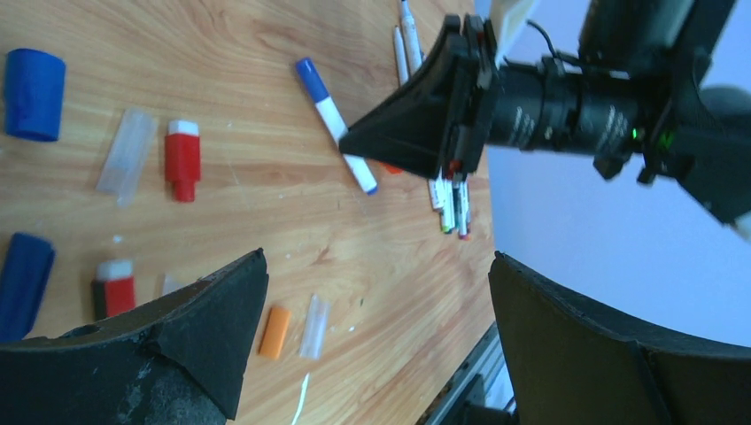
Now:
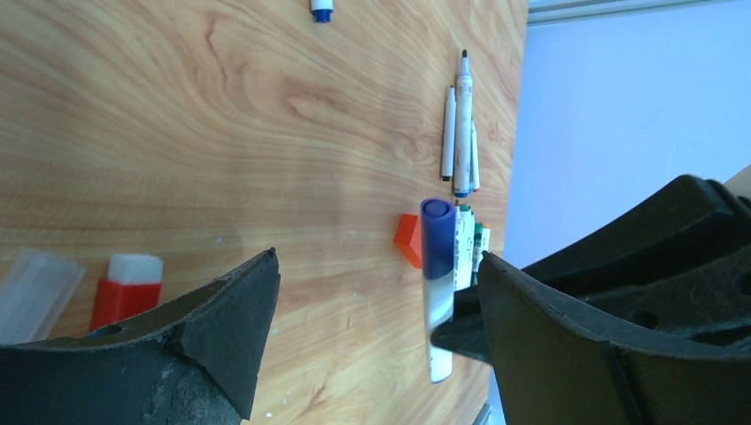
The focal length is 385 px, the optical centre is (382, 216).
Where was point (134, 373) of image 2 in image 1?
on the gripper
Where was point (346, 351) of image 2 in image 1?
[342, 227]
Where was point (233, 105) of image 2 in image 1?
[221, 37]
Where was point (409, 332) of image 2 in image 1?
[398, 227]
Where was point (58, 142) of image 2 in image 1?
[129, 55]
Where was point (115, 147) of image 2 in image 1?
[158, 59]
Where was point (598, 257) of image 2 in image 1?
moved
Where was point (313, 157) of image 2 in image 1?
[284, 76]
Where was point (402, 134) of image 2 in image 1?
[357, 64]
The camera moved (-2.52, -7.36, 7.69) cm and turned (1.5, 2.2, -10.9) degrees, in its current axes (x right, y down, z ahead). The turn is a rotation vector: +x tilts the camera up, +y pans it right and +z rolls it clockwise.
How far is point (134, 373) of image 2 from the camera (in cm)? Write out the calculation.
In image 1: it moves with the camera, so can't triangulate
Depth by eye ≈ 5.9 cm
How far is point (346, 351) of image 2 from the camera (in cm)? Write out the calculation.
In image 1: (342, 227)
Lens distortion: small
With the camera's turn undone = (342, 227) rotated by (-1.5, -2.2, 10.9) degrees = (325, 228)
Parallax in y = 228 - 351 = -123 px
Pixels from centre = 228 - 216 = 12 px
Depth = (focal length × move down - pixels from centre × move ahead) / parallax = (385 × (-7.36) - 12 × 7.69) / (-123) = (-2833.6 - 92.28) / (-123) = -2925.88 / (-123) = 23.8 cm
